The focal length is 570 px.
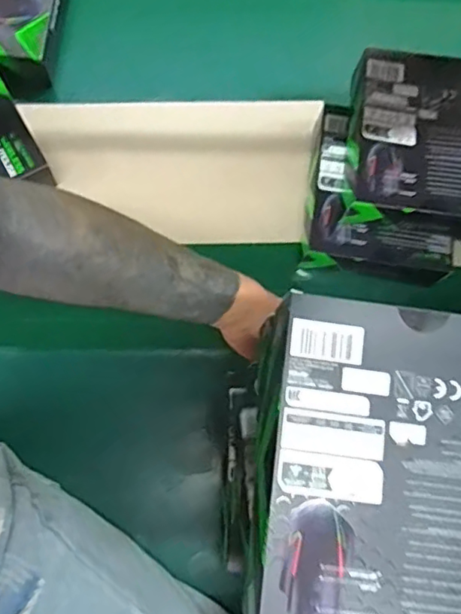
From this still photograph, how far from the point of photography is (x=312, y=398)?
0.311m

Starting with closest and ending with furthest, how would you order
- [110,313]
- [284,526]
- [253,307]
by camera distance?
[284,526] < [253,307] < [110,313]

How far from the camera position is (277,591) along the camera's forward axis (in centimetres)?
29.0

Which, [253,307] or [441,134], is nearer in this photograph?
[253,307]

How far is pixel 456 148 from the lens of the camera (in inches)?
23.44

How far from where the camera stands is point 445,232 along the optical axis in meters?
0.608

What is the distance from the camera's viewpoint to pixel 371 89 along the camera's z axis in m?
0.603

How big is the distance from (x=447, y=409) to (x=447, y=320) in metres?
0.049

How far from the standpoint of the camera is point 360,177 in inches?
22.87

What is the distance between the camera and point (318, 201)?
633mm

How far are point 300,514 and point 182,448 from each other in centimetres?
32.0

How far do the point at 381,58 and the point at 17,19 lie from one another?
0.410m

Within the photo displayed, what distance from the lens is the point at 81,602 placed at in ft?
1.455

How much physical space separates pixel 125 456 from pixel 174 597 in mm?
150

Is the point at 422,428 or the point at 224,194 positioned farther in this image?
the point at 224,194

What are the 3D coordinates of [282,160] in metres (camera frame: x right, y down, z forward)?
(0.061, -0.177, 0.697)

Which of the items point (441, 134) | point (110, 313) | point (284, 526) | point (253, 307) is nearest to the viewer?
point (284, 526)

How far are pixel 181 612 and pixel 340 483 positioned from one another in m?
0.295

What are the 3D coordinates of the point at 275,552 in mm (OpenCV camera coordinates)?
(23, 128, 296)

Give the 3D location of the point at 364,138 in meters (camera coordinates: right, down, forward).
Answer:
(0.136, -0.172, 0.591)

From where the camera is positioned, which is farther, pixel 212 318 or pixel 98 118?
pixel 98 118

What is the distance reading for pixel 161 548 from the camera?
1.933ft

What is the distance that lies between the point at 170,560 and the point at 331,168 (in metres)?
0.454
